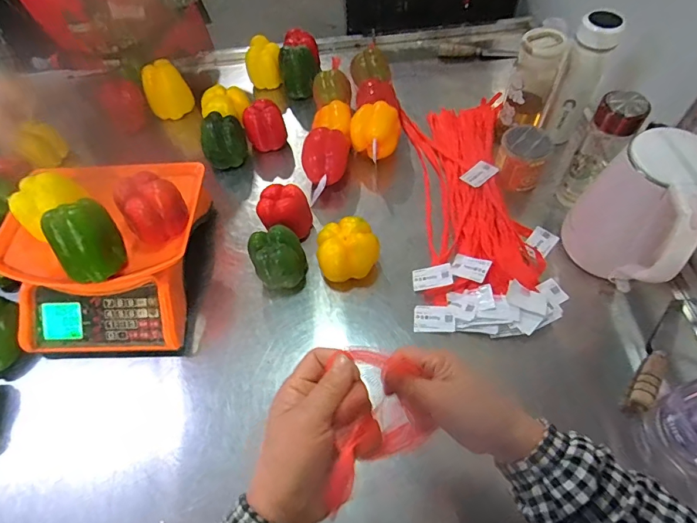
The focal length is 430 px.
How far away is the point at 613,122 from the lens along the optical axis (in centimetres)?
64.0

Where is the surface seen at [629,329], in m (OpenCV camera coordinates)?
(0.550, 0.134, 0.838)

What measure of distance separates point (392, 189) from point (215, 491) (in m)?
0.57

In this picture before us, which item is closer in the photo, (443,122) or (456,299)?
(456,299)

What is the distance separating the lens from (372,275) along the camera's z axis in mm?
719

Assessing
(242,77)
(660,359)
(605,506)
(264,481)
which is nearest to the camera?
(264,481)

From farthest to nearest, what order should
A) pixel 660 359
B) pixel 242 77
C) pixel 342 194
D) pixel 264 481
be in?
pixel 242 77
pixel 342 194
pixel 660 359
pixel 264 481

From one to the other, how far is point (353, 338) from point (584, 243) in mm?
407

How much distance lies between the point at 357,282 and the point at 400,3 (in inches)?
35.16

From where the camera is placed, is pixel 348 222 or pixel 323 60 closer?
pixel 348 222

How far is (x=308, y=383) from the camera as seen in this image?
13.20 inches

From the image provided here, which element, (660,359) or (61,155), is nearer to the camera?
(660,359)

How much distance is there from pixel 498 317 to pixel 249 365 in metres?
0.38

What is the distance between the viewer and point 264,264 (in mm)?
647

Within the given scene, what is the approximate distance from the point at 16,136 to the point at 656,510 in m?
1.12

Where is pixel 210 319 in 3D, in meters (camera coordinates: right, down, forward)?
(-0.224, 0.094, 0.696)

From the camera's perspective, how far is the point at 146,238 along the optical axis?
600 millimetres

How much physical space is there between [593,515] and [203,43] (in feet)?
4.23

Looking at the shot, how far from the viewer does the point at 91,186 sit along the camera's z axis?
2.180ft

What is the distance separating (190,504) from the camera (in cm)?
54.7

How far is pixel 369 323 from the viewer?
67.7 centimetres

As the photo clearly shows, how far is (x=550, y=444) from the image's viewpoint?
1.180 ft

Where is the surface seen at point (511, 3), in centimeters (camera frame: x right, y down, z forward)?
(45.9, -72.9, 120.9)
